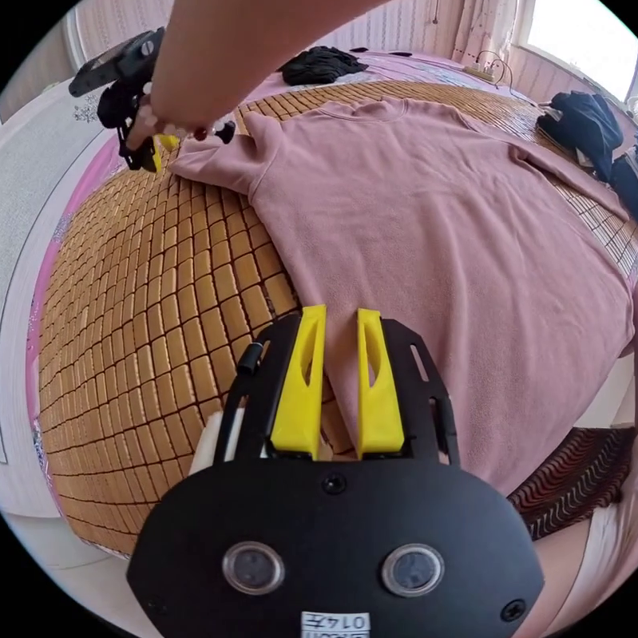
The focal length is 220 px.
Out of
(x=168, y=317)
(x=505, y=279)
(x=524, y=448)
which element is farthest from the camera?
(x=168, y=317)

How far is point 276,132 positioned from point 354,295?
269 millimetres

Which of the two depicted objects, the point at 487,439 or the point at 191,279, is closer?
the point at 487,439

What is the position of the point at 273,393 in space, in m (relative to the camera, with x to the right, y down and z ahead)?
(-0.016, 0.026, 0.077)

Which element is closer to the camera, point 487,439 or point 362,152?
point 487,439

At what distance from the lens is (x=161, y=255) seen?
249 millimetres

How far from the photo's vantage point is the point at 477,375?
5.80 inches

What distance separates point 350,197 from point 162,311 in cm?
24.1

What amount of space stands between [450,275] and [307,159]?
0.768ft

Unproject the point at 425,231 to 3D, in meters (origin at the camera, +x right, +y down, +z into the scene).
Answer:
(0.104, -0.085, 0.194)

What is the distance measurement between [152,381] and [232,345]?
0.338 ft

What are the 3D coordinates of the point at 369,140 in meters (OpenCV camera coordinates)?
(0.068, -0.261, 0.262)

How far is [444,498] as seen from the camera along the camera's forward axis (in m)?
0.04

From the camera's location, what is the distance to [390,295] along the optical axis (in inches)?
7.08

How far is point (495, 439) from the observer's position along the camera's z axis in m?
0.13

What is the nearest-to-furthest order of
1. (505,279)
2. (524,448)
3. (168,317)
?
(524,448)
(505,279)
(168,317)

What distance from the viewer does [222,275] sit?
0.718ft

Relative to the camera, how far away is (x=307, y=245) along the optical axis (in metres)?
0.20

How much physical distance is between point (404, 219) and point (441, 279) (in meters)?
0.07

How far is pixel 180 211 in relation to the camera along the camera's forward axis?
0.903ft

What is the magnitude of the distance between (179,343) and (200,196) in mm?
219

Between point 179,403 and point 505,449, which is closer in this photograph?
point 505,449

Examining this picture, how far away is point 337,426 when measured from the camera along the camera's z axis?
6.22 inches
